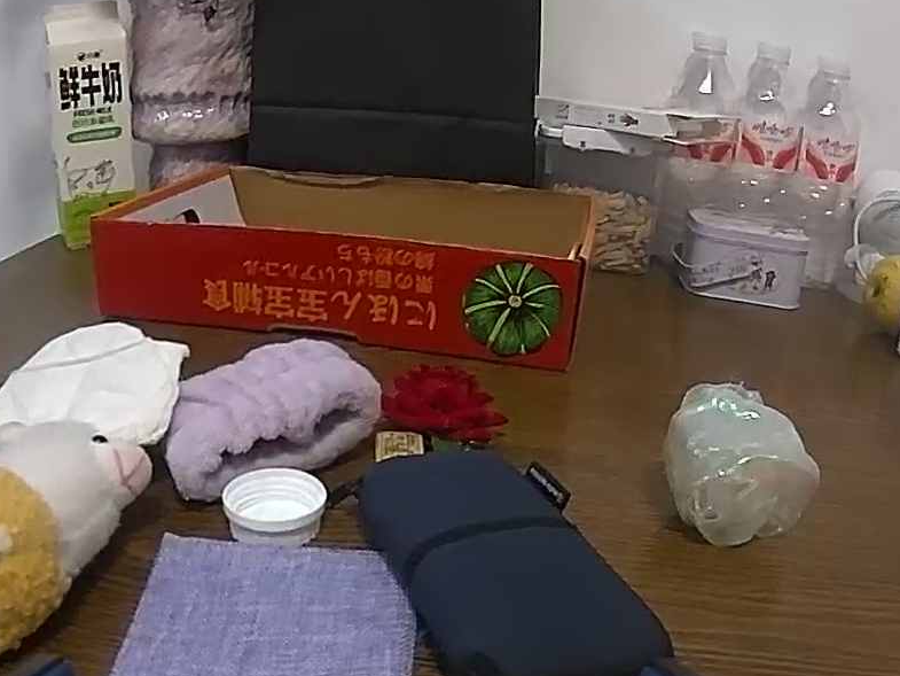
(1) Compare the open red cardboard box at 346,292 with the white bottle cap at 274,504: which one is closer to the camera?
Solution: the white bottle cap
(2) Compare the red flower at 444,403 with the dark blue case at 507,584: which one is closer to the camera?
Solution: the dark blue case
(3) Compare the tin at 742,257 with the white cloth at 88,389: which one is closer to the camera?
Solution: the white cloth
